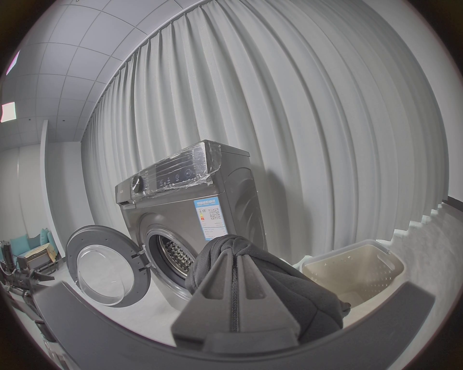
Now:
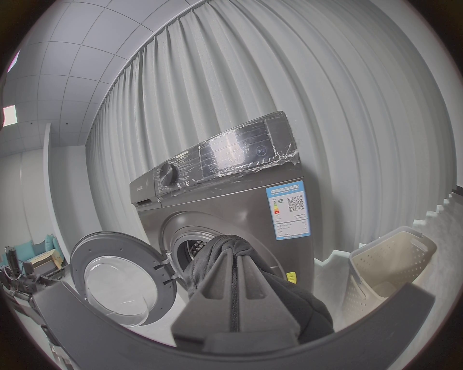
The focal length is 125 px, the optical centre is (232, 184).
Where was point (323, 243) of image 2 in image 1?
[291, 248]
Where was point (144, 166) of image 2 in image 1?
[133, 166]
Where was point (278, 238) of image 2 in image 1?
[206, 238]
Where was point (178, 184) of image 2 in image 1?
[143, 192]
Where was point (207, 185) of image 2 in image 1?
[160, 195]
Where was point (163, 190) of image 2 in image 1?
[135, 195]
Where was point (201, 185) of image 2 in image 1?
[157, 194]
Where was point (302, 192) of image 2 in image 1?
[218, 205]
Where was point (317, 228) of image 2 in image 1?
[284, 233]
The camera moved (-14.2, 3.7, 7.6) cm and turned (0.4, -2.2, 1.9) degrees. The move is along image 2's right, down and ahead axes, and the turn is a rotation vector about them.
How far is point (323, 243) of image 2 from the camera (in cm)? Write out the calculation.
Same point in image 1: (291, 248)
Lens distortion: too large to triangulate
Depth by eye ≈ 65.3 cm
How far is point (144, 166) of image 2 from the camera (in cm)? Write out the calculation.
Same point in image 1: (133, 166)
Lens distortion: too large to triangulate
Depth by eye ≈ 107.7 cm
